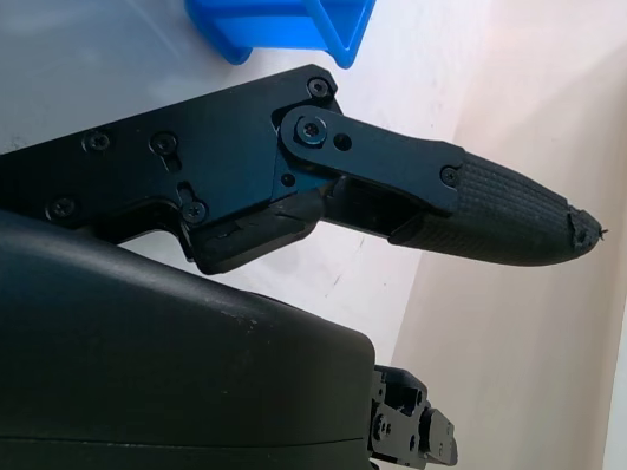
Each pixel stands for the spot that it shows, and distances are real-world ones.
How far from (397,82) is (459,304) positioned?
412 millimetres

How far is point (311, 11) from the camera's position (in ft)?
0.587

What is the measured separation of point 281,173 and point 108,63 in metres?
0.150

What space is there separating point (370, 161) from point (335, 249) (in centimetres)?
30.6

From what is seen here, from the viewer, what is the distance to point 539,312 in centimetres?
65.0

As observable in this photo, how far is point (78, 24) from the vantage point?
181 mm

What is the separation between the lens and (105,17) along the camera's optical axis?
189mm

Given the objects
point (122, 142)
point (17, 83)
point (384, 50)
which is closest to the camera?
point (122, 142)

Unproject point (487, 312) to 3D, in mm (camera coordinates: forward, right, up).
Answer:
(684, 261, -116)

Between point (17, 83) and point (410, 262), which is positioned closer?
point (17, 83)

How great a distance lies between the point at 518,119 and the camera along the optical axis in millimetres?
651

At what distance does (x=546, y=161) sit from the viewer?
0.640 metres

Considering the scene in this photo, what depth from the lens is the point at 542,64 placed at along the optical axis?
0.630 meters

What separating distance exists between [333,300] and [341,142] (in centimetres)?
32.7

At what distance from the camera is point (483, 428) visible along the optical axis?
0.664 m

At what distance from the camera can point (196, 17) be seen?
0.218 meters

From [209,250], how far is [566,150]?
2.218 ft

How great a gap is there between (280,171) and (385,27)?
1.079 feet

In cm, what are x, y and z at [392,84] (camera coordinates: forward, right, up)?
(39.7, 6.9, 13.2)

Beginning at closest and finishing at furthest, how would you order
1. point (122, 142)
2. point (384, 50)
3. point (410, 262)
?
point (122, 142), point (384, 50), point (410, 262)

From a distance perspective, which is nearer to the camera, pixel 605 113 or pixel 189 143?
pixel 189 143

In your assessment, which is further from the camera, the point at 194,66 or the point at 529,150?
the point at 529,150

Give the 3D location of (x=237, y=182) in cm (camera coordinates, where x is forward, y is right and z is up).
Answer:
(7.9, -1.3, 0.9)
